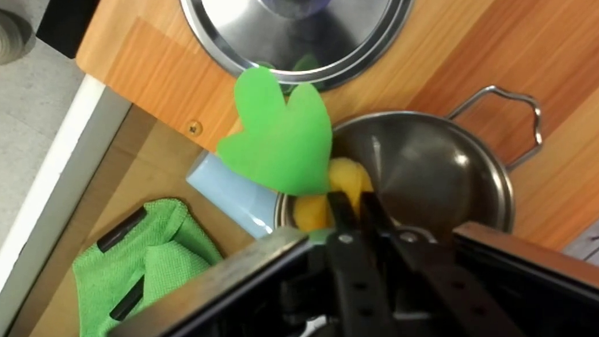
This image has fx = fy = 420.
distance between point [393, 191] and the steel pot at pixel [430, 162] (mm) = 20
depth of the steel pot at pixel [430, 162] (mm) = 179
front-most of point [232, 226], point [362, 184] = point [362, 184]
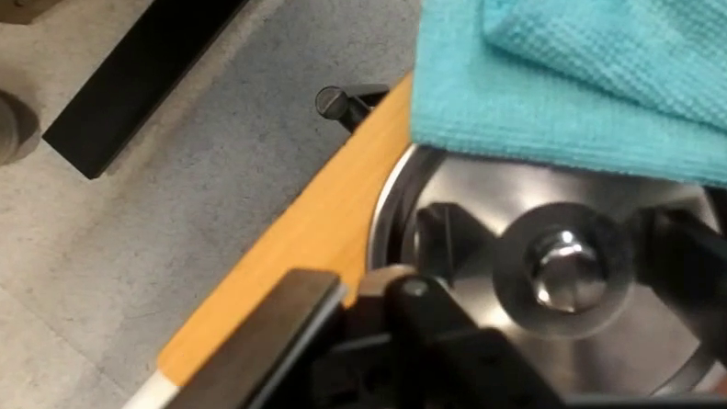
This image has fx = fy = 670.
distance between point [550, 75] and the knob at pixel [568, 274] (mm) = 50
depth of the knob at pixel [568, 274] (mm) = 165
front-most of point [161, 299], point [583, 326] = point [583, 326]
